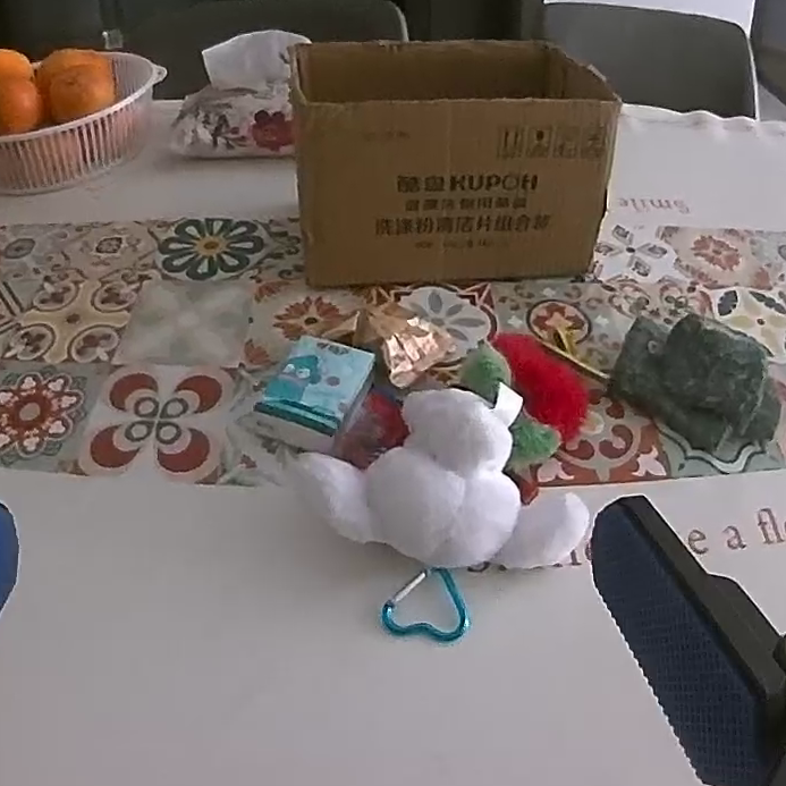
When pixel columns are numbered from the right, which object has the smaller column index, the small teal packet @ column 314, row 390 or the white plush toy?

The white plush toy.

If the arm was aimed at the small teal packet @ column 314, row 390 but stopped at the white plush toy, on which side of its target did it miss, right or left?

Right.

